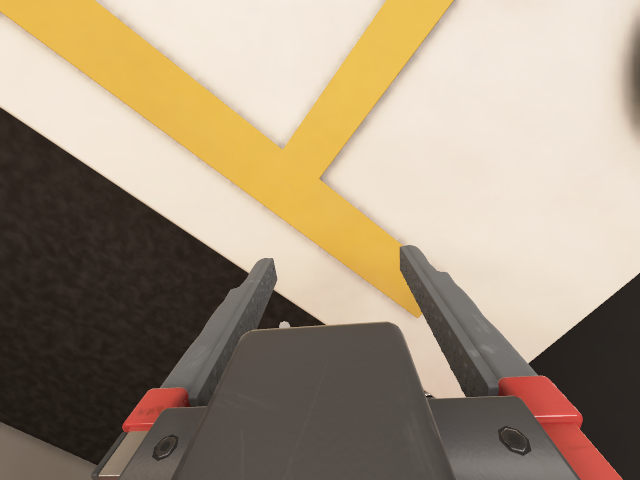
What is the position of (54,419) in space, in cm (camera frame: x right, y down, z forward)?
(-134.0, 90.6, 129.1)

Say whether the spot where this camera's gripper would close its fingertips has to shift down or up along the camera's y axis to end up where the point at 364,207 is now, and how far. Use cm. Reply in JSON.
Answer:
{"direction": "up", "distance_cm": 4.6}

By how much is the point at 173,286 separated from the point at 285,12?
1.126 m

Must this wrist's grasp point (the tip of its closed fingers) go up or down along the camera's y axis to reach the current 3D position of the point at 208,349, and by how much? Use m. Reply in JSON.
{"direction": "down", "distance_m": 0.024}

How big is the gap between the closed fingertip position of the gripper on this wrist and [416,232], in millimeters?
118

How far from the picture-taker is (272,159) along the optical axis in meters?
0.222

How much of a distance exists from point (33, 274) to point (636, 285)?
234.6cm

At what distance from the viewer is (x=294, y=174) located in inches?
8.88

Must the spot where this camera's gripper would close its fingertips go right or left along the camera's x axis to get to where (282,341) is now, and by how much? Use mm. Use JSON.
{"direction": "left", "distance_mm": 17}

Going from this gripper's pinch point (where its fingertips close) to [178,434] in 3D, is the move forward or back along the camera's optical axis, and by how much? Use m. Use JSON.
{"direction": "back", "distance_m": 0.113}

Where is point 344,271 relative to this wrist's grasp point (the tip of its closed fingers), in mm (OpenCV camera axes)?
(14, 16, 92)

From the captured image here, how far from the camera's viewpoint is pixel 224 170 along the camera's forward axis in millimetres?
224

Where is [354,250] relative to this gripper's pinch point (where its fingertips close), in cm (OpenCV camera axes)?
(2.3, -0.5, 7.9)

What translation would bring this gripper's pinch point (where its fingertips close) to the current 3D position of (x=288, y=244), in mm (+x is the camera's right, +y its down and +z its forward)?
(-41, -11, 83)

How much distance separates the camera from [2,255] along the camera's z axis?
103.5cm

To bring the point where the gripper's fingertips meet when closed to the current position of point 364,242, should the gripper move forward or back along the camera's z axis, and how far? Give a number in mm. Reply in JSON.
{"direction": "forward", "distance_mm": 77}

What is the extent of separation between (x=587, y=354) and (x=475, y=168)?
3.891 feet

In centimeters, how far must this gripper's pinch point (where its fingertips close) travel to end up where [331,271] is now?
9.3

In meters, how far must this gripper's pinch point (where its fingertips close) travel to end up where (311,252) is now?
0.088

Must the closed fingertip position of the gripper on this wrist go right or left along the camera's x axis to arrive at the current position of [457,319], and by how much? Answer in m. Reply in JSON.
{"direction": "right", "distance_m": 0.039}
